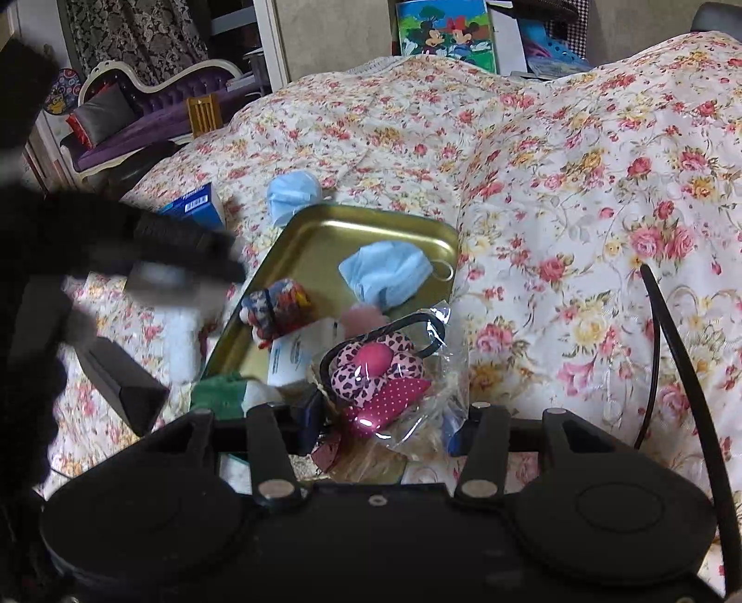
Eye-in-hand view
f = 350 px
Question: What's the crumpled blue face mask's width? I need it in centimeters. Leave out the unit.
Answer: 8.2

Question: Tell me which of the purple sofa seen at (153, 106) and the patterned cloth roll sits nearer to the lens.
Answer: patterned cloth roll

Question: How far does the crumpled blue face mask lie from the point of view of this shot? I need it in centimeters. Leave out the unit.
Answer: 33.4

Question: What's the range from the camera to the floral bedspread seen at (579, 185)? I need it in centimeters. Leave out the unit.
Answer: 26.5

